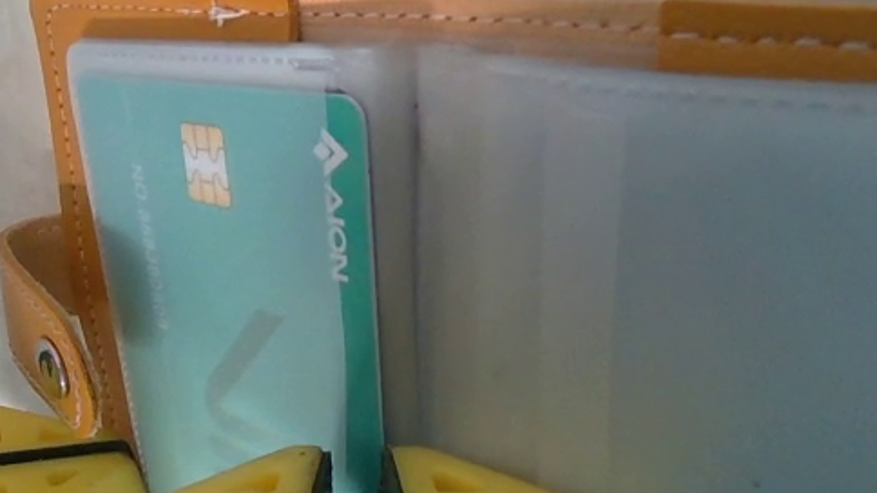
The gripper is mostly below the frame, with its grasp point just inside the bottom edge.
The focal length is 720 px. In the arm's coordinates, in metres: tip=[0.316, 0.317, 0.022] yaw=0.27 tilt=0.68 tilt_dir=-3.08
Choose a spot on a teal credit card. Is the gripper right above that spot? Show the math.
Teal credit card: pixel (229, 276)
Spot straight below the gripper: (362, 478)
Gap right in the image: about -0.021 m
Gap up in the image: about 0.025 m
Image right, in the arm's axes = (cos(yaw), sin(yaw)) = (cos(0.27), sin(0.27)) = (0.964, 0.267)
Image up, in the arm's axes = (-sin(yaw), cos(yaw)) = (-0.267, 0.964)
Move = gap right * image right + gap up * image up = -0.021 * (0.964, 0.267) + 0.025 * (-0.267, 0.964) = (-0.027, 0.018) m
Target = tip + move = (0.316, 0.317) + (-0.027, 0.018) = (0.289, 0.335) m
Distance to move = sqrt((-0.027)^2 + 0.018^2) = 0.032 m
Lined up (within 0.02 m)? 0.032 >= 0.02, so no
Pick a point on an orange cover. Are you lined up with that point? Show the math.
Orange cover: pixel (174, 9)
Spot straight below the gripper: (362, 478)
Gap right in the image: about -0.036 m
Gap up in the image: about 0.059 m
Image right, in the arm's axes = (cos(yaw), sin(yaw)) = (cos(0.27), sin(0.27)) = (0.964, 0.267)
Image up, in the arm's axes = (-sin(yaw), cos(yaw)) = (-0.267, 0.964)
Move = gap right * image right + gap up * image up = -0.036 * (0.964, 0.267) + 0.059 * (-0.267, 0.964) = (-0.050, 0.047) m
Target = tip + move = (0.316, 0.317) + (-0.050, 0.047) = (0.266, 0.364) m
Distance to move = sqrt((-0.050)^2 + 0.047^2) = 0.069 m
Lined up (within 0.02 m)? 0.069 >= 0.02, so no
